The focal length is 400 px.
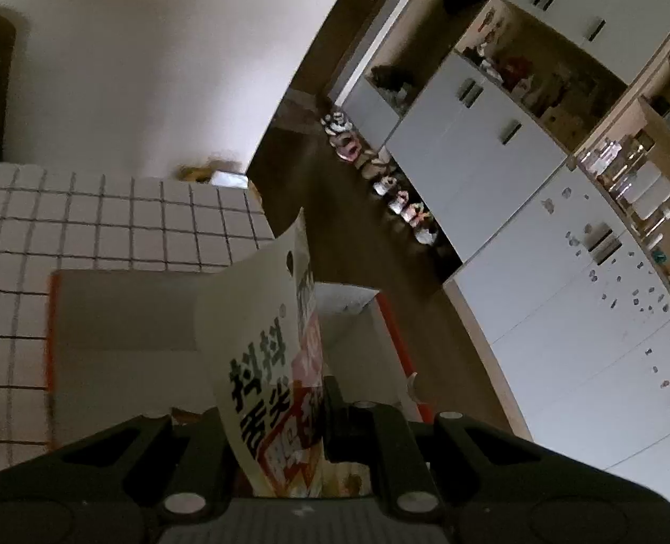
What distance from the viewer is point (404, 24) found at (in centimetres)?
239.6

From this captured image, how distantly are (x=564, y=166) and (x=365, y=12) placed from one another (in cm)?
182.5

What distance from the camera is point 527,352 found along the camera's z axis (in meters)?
1.66

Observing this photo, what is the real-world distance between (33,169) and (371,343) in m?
0.44

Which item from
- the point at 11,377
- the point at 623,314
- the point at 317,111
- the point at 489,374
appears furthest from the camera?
the point at 317,111

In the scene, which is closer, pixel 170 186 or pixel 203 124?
pixel 170 186

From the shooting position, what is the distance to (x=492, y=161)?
1835mm

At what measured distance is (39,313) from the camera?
0.28 metres

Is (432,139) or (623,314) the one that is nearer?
(623,314)

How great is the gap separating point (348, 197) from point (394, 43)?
1.34 metres

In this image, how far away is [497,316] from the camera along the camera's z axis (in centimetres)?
180.2

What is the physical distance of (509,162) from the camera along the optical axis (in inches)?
69.15

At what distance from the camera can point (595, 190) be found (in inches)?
55.68

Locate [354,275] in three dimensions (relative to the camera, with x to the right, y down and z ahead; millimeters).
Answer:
(88, 17, 1782)

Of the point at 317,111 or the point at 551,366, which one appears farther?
the point at 317,111

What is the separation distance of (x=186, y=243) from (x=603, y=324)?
63.64 inches

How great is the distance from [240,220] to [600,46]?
6.083 feet

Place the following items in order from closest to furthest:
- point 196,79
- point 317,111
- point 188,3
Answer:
point 188,3
point 196,79
point 317,111

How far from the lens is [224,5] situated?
81.0 cm

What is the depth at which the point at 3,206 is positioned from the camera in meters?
0.31

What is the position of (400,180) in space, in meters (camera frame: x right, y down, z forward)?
(0.413, -0.573, 2.414)

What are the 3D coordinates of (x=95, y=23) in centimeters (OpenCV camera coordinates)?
(-56.6, -62.7, 69.8)

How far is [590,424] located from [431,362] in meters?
0.80
